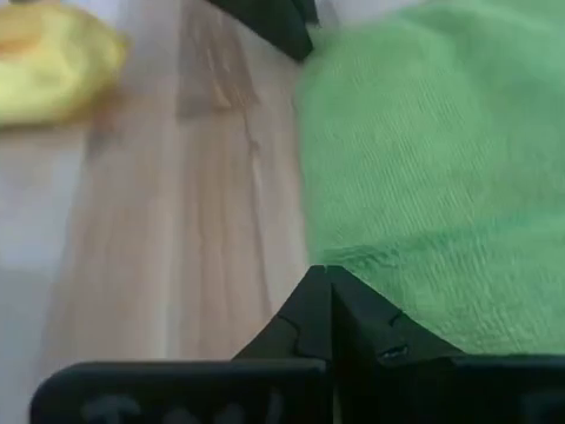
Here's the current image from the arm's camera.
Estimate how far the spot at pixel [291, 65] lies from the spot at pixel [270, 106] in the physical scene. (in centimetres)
About 3.0 cm

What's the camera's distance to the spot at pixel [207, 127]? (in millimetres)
About 169 mm

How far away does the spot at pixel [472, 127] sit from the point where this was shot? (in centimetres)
About 13.6 cm

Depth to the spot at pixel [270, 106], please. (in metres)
About 0.170 m

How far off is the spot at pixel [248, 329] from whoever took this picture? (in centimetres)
About 11.5 cm

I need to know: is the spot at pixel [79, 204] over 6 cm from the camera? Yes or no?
Yes

